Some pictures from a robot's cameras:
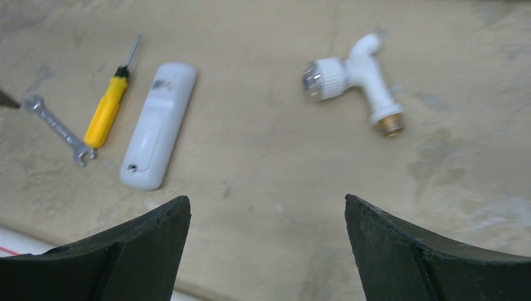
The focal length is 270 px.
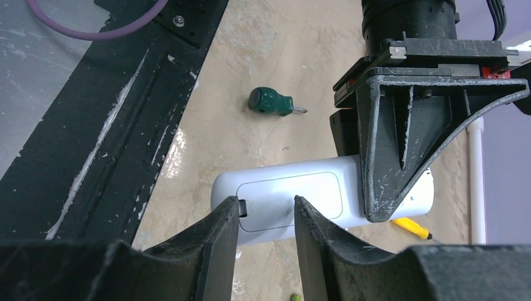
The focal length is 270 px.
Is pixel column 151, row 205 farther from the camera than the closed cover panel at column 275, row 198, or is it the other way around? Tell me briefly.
Pixel column 151, row 205 is more distant.
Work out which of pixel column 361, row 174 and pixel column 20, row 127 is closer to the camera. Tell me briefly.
Pretty sure it's pixel column 361, row 174.
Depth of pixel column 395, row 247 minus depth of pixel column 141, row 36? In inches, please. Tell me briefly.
Pixel column 395, row 247 is farther by 5.2 inches.
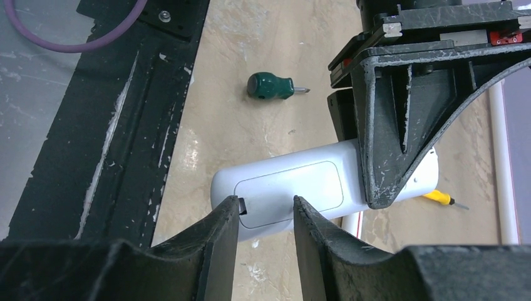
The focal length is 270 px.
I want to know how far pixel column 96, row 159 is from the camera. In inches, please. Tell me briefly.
10.1 inches, roughly.
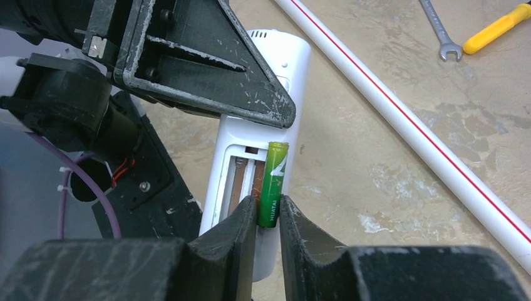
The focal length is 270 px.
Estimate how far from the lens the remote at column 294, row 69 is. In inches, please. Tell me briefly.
It's about 5.8 inches away.
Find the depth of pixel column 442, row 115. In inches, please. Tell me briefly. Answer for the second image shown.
Roughly 6.5 inches from the viewpoint.
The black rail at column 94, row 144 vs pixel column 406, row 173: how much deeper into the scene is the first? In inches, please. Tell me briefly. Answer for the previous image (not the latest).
It's 4.2 inches farther away.
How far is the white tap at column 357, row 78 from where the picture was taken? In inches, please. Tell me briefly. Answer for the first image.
Somewhere near 10.1 inches.
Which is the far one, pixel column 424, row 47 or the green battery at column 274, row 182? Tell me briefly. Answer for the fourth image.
Farther: pixel column 424, row 47
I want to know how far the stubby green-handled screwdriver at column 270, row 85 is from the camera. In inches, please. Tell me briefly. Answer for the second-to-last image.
It's roughly 13.0 inches from the lens.
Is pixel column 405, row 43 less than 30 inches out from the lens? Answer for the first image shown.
yep
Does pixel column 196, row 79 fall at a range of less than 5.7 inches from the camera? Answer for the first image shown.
nope
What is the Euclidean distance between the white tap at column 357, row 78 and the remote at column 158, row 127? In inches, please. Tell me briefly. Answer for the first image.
About 7.9 inches.
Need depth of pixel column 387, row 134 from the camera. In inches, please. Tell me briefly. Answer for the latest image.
That's 12.0 inches.
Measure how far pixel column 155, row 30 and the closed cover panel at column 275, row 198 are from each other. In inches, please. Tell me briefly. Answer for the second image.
Close to 10.7 inches.
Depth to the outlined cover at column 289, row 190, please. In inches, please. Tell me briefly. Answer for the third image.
About 6.0 inches.
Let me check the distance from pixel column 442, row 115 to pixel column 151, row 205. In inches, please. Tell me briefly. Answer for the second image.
Just about 10.1 inches.
